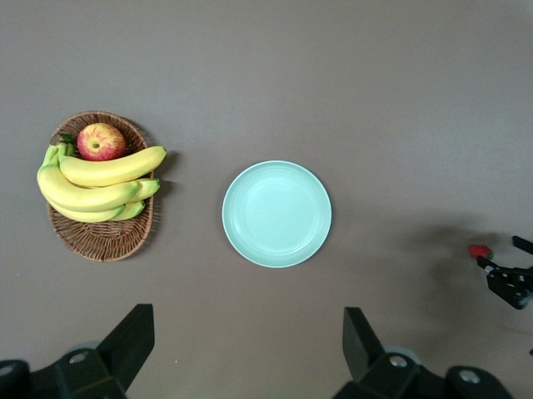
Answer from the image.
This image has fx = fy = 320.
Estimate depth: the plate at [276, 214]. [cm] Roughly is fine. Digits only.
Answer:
61
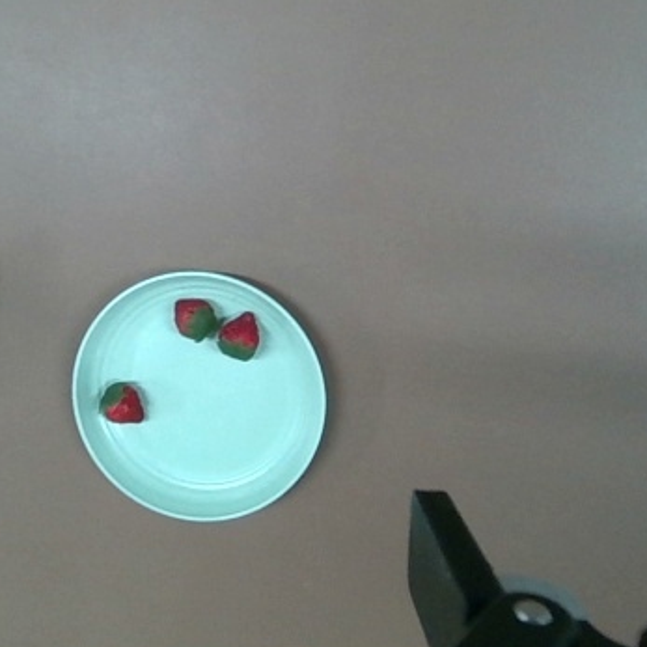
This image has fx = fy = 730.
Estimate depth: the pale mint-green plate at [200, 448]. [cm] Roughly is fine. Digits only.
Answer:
58
